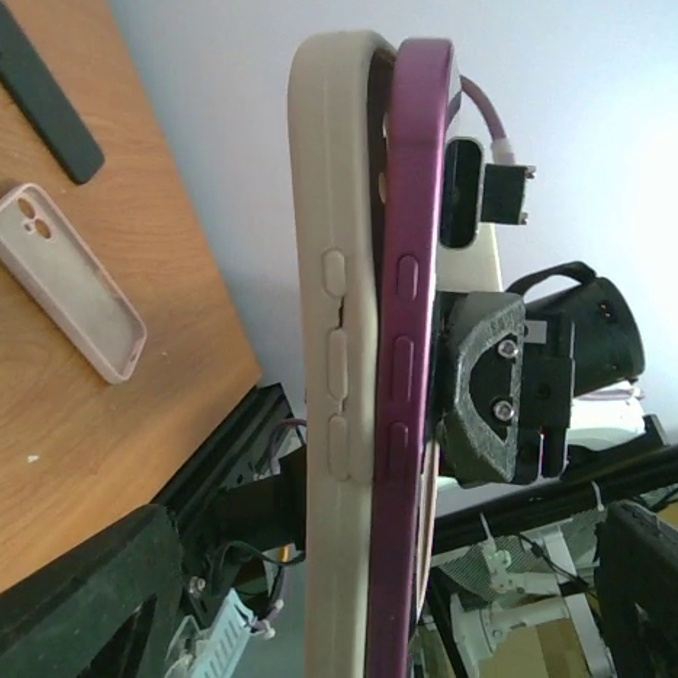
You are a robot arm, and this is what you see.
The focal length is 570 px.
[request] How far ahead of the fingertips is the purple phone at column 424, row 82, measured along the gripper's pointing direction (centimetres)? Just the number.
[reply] 1.4
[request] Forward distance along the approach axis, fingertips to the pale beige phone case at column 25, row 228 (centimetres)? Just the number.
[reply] 32.0
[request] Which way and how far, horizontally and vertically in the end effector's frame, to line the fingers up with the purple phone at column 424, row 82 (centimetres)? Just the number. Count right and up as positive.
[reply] [0.5, 7.0]
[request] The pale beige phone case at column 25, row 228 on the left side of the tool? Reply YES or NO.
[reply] YES
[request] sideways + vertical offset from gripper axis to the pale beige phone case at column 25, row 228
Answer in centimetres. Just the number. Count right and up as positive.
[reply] [-25.8, -3.0]
